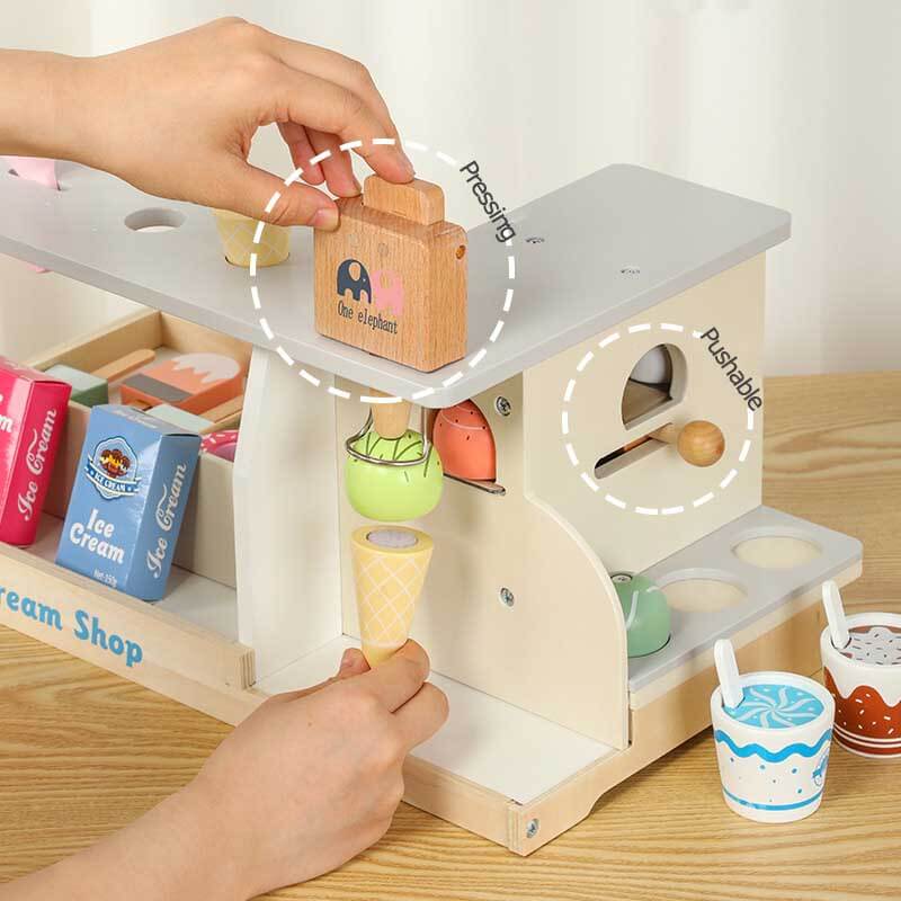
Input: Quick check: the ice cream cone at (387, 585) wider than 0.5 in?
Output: Yep
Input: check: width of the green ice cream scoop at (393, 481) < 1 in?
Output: Nope
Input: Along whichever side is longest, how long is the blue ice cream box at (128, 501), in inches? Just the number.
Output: 3.2
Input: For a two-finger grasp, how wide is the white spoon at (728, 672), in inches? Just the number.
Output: 0.4
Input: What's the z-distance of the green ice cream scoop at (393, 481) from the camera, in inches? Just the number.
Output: 44.1
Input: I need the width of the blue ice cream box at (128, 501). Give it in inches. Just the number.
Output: 2.0
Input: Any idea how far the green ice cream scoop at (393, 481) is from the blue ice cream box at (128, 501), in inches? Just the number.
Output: 6.6
